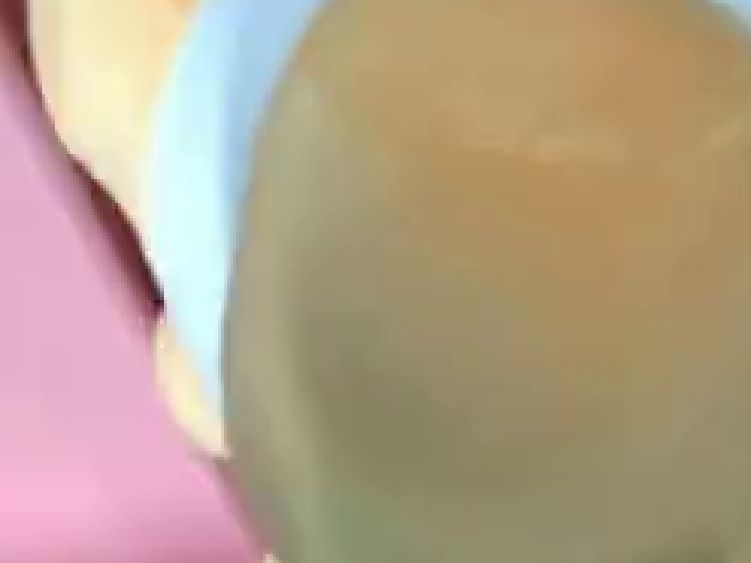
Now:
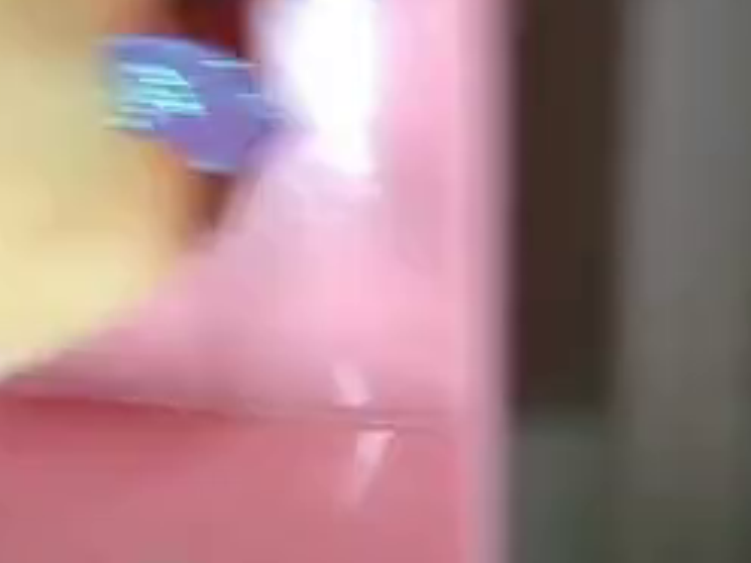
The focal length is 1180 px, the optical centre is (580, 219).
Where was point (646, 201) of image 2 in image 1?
hidden
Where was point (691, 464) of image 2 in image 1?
hidden
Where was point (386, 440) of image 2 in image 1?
out of view
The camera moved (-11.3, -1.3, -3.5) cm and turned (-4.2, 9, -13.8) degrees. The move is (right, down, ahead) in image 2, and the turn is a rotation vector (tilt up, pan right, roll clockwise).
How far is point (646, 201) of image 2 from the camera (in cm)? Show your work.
In image 1: hidden, so can't triangulate
Depth ≈ 36.4 cm
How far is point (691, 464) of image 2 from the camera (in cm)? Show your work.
In image 1: hidden, so can't triangulate
Depth ≈ 42.0 cm
